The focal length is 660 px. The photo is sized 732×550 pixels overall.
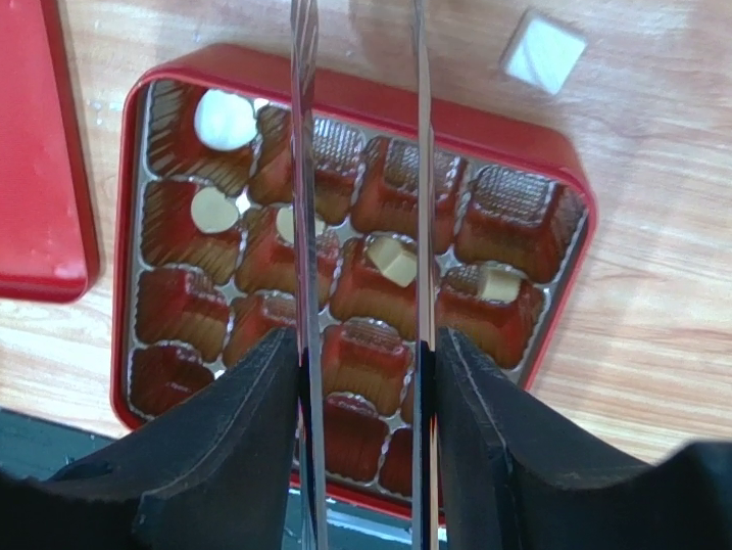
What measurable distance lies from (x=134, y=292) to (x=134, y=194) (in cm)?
4.8

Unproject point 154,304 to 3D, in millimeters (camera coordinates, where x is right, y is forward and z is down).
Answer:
(-98, 303, 13)

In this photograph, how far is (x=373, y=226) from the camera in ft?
0.95

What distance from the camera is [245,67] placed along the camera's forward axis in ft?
0.85

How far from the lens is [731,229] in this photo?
0.29 metres

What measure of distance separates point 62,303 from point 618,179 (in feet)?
0.96

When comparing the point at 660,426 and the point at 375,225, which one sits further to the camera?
the point at 660,426

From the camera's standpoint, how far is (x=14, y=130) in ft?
1.07

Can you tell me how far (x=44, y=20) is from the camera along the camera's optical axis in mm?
292

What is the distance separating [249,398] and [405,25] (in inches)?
8.46

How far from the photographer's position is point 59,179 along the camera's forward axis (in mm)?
334

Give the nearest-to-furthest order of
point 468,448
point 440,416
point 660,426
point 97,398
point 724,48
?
point 468,448, point 440,416, point 724,48, point 660,426, point 97,398

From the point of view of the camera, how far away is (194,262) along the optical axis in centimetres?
30.0

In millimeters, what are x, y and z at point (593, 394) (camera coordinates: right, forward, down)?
(117, 338, 61)

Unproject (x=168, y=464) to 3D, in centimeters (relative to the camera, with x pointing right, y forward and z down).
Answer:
(-2.2, 7.4, 2.1)

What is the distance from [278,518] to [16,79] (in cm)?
29.3

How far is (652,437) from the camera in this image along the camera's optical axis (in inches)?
13.51

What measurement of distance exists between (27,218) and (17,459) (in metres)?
0.18

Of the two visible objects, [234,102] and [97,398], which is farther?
[97,398]

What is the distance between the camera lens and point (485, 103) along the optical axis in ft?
0.92

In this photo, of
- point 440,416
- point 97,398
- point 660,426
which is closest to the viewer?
point 440,416

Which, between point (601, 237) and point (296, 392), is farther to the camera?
point (601, 237)

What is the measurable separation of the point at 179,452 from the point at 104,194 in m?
0.28
